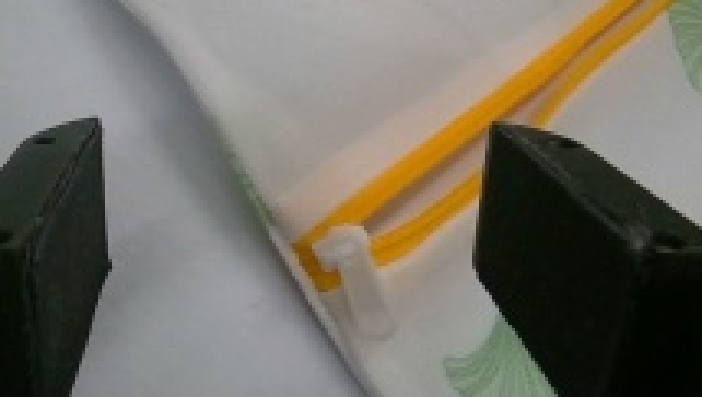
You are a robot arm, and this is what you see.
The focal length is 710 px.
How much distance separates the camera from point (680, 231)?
about 80mm
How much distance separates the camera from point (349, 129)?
about 169mm
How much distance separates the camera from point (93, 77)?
about 147mm
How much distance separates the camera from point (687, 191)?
about 223mm
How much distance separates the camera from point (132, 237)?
about 142mm
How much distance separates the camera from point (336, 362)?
about 154mm
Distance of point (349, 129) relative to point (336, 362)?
about 53mm
